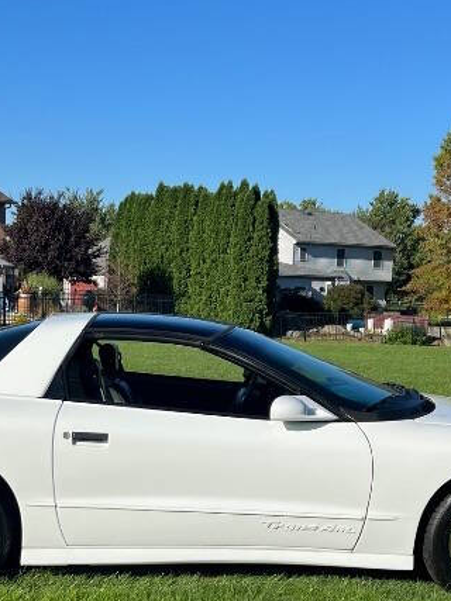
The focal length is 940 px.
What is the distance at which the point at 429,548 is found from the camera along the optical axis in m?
4.55

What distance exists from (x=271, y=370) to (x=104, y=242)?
5444cm

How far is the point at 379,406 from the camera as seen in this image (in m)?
4.91

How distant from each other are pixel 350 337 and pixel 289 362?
34966mm

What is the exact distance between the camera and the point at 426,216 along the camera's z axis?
60390 millimetres

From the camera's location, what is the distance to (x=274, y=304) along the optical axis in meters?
40.3

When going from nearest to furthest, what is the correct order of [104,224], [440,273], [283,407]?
[283,407]
[440,273]
[104,224]

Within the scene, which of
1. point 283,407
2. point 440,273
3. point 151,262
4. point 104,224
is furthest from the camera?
point 104,224

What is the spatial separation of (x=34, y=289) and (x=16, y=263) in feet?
22.3

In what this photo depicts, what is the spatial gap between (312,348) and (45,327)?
25249 mm

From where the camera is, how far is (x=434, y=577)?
15.0ft

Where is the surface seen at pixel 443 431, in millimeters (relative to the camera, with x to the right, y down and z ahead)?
(1089, 656, 4688)

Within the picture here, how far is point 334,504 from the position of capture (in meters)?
4.49

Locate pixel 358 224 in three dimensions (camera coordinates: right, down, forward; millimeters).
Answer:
(10267, -5741, 74294)

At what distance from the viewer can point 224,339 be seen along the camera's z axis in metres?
5.04

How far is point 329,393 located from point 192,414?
725mm

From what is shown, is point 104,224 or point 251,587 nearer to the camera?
point 251,587

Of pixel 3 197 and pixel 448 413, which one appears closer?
pixel 448 413

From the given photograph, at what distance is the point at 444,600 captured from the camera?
4.42 meters

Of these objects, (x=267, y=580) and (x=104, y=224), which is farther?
(x=104, y=224)

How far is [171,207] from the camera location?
137 feet

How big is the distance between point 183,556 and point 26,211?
4478 centimetres

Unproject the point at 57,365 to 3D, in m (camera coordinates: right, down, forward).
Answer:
(-0.85, 0.33, 4.73)
